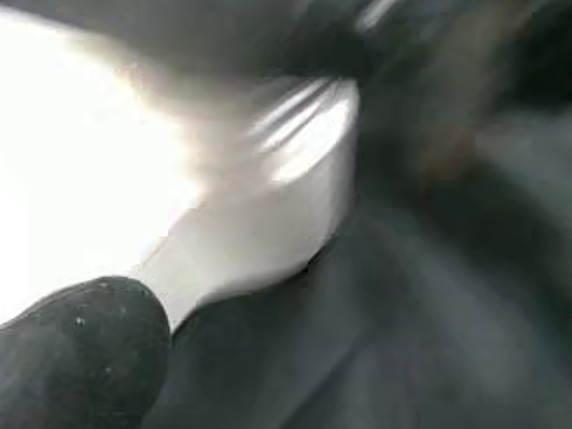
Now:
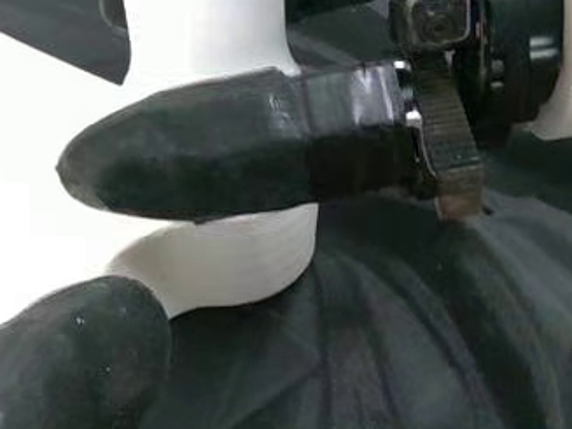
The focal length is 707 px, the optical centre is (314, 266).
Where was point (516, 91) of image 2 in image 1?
moved
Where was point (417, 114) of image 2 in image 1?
moved
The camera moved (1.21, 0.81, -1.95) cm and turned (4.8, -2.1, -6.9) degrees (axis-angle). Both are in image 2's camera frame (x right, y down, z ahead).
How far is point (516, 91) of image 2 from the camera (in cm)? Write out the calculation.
Match in image 1: it moved, so can't triangulate
Depth by eye ~ 14.1 cm
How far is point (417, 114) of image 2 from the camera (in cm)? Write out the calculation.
Match in image 1: it moved, so can't triangulate
Depth by eye ~ 12.9 cm
